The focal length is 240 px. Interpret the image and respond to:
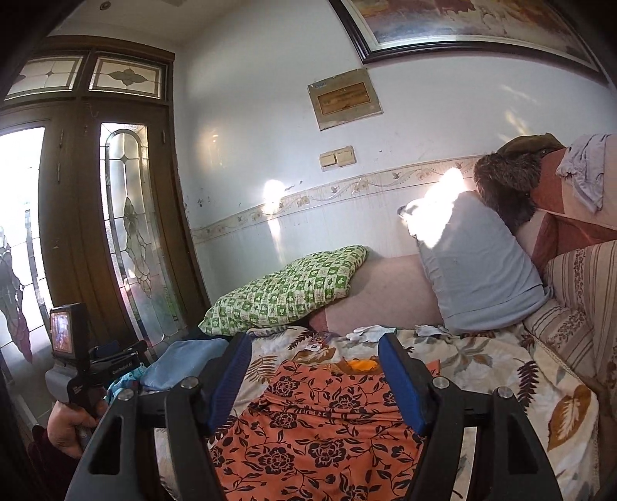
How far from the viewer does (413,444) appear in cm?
32.4

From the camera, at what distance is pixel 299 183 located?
3.788ft

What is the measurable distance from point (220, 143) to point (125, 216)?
2.455 ft

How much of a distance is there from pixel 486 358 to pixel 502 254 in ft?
1.118

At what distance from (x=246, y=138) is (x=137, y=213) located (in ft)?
2.601

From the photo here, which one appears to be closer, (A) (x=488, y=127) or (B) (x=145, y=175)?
(A) (x=488, y=127)

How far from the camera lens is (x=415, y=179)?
0.928m

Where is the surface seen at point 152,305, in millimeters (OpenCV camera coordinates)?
(-935, 200, 1149)

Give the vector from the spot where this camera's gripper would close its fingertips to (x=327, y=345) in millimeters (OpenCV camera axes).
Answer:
(53, 228, 691)

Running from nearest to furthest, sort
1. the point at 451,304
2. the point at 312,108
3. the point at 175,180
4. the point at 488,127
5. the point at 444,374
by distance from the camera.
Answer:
the point at 444,374 < the point at 451,304 < the point at 488,127 < the point at 312,108 < the point at 175,180

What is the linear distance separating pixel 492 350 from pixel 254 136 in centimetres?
147.0

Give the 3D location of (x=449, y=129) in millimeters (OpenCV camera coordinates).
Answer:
(620, -640, 794)

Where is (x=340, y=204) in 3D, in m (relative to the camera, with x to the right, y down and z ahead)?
(0.133, -0.323, 1.100)

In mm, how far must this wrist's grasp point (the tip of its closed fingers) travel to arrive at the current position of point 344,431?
409

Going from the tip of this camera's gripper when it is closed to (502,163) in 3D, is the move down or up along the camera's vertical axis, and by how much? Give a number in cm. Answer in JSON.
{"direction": "up", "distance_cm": 43.3}

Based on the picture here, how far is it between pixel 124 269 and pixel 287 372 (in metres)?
1.074

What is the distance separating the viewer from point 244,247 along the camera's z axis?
1394 mm

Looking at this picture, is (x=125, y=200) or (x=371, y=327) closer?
(x=371, y=327)

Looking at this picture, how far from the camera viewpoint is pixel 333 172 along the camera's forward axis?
107.1 centimetres

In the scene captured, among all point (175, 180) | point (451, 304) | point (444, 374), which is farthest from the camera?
point (175, 180)

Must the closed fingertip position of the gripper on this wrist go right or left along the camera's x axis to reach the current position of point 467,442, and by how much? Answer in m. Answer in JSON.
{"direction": "right", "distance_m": 0.276}

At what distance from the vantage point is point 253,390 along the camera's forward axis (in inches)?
24.19

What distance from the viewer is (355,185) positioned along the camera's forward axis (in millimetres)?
1048

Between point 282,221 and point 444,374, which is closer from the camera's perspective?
point 444,374

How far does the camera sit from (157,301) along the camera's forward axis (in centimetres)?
118.5

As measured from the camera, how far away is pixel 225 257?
4.850 ft

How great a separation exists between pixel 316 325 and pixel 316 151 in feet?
2.713
